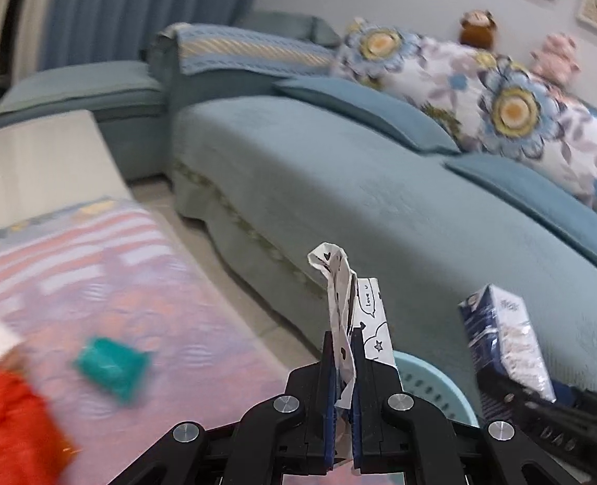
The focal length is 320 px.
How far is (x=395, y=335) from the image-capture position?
52.4 centimetres

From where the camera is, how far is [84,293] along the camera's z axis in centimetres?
25.4

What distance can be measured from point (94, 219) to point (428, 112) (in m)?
0.957

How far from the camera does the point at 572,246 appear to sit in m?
0.533

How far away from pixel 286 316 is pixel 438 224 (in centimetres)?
42.1

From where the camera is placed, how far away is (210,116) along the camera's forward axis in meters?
0.831

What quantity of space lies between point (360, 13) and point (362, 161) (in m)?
1.232

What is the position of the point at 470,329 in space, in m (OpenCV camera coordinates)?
(0.132, 0.067, 0.216)

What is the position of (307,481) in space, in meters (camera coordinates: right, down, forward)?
(0.000, 0.156, 0.169)

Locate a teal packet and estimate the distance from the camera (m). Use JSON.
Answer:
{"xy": [110, 367], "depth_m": 0.184}

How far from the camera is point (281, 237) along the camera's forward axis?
0.689 m

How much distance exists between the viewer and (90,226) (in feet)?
1.099

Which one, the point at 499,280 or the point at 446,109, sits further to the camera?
the point at 446,109

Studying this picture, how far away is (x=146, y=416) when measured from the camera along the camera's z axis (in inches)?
7.23

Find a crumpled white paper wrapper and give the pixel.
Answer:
(345,312)

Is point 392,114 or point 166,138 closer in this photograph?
point 392,114

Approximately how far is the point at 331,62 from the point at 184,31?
0.625 meters

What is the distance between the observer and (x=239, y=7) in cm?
184.4

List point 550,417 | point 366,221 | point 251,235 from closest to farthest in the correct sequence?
1. point 550,417
2. point 366,221
3. point 251,235

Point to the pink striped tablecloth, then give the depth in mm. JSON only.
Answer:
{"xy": [178, 312], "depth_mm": 270}
